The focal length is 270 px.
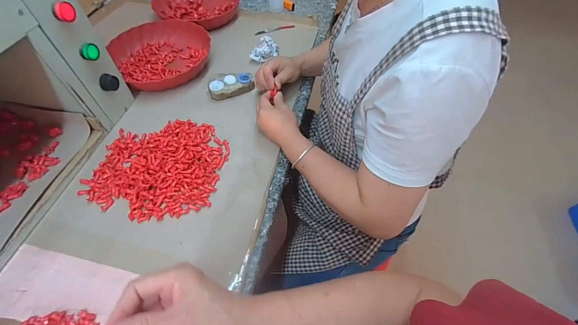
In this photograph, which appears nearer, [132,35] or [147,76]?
[147,76]

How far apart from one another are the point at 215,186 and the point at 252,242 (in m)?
0.121

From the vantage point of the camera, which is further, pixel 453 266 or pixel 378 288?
pixel 453 266

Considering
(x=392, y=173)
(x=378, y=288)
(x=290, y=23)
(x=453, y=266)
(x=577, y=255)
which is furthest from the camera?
(x=453, y=266)

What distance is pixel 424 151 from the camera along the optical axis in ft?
1.054

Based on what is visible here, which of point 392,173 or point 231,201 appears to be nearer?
point 392,173

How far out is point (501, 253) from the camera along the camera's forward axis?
1.364 metres

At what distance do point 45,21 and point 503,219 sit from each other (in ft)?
6.061

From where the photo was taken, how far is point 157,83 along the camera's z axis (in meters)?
0.611

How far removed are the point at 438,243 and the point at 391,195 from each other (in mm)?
1577

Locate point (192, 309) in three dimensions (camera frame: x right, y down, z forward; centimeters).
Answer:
(-8.5, 13.0, 23.8)

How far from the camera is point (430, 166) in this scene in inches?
13.07

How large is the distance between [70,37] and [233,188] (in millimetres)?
359

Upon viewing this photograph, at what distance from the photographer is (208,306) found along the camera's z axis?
24.3cm

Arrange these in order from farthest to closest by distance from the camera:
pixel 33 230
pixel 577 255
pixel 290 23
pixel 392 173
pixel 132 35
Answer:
pixel 577 255 > pixel 290 23 > pixel 132 35 > pixel 33 230 > pixel 392 173

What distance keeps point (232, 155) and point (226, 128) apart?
0.075 meters

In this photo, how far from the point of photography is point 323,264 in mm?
622

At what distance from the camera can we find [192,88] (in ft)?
2.085

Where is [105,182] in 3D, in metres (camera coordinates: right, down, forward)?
(-0.325, 0.036, 0.478)

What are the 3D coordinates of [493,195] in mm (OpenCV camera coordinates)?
(1167, 187, 1543)

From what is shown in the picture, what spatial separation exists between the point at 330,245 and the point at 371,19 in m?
0.457

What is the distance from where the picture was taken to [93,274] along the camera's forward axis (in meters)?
0.404

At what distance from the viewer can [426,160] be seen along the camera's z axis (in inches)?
12.89
